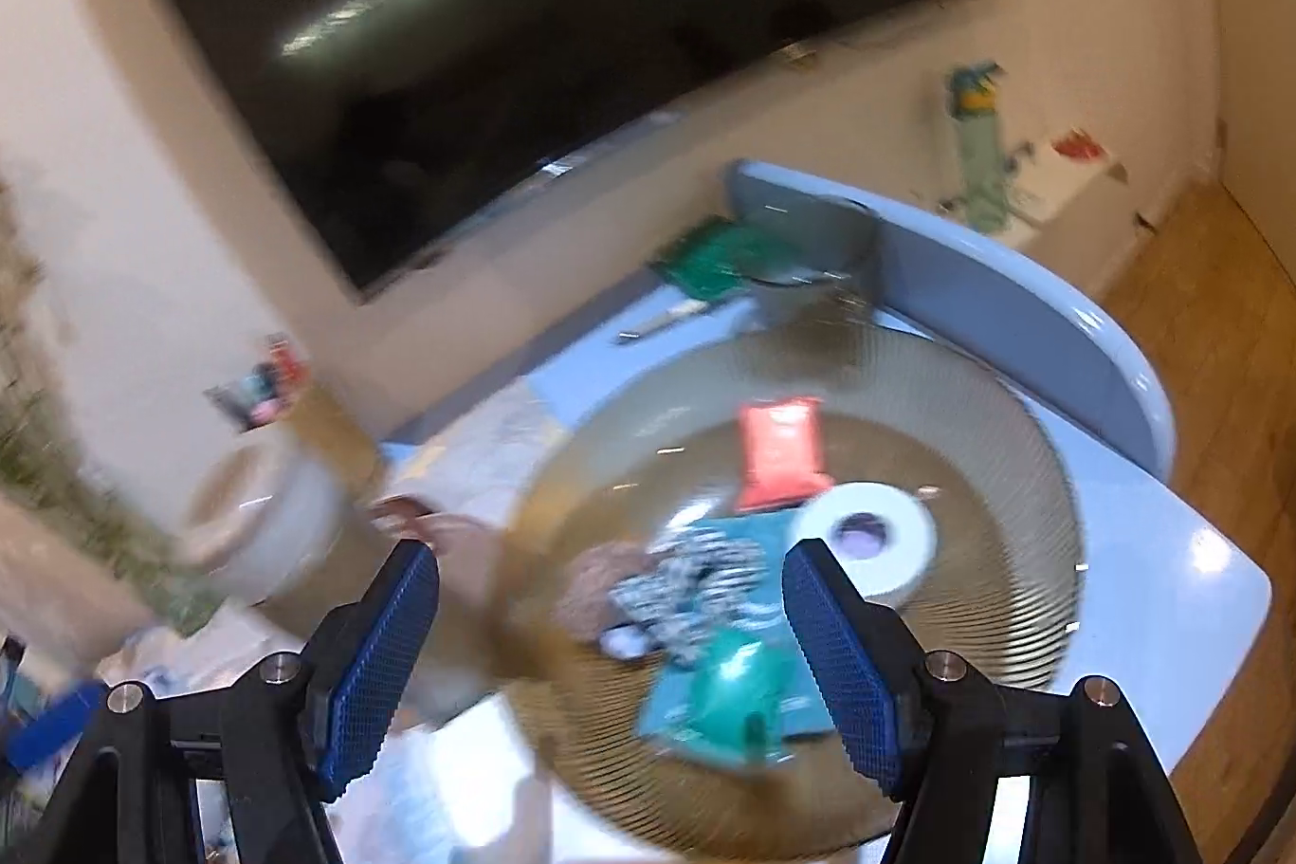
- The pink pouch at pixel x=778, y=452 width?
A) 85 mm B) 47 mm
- B
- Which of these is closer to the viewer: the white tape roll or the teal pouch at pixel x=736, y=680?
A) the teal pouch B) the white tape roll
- A
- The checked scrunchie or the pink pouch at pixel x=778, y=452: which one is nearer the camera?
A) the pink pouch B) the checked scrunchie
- B
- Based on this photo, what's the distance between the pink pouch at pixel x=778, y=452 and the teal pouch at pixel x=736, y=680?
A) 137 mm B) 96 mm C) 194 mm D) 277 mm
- A
